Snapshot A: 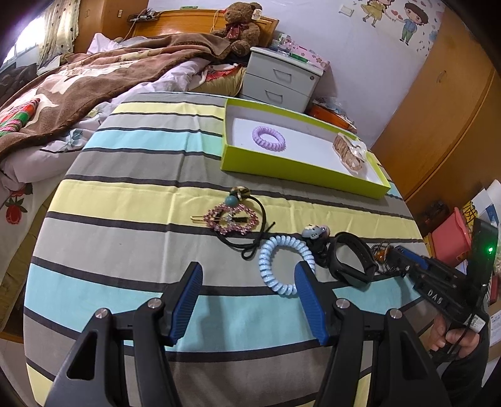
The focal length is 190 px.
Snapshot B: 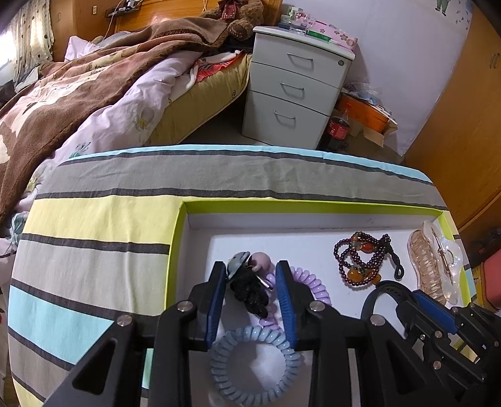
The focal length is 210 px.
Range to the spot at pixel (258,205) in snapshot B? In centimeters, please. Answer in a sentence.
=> The spot at pixel (258,205) in snapshot B has a depth from the camera of 13.4 cm.
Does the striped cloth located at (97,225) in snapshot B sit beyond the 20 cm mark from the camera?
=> No.
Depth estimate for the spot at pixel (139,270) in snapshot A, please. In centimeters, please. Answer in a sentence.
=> Along the camera's viewing axis, the spot at pixel (139,270) in snapshot A is 12.8 cm out.
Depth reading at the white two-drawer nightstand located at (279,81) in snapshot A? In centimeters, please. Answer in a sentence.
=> Looking through the camera, the white two-drawer nightstand located at (279,81) in snapshot A is about 83.5 cm away.
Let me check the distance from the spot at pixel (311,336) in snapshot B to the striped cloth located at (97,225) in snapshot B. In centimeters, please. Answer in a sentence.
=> Going straight from the spot at pixel (311,336) in snapshot B to the striped cloth located at (97,225) in snapshot B covers 17.1 cm.
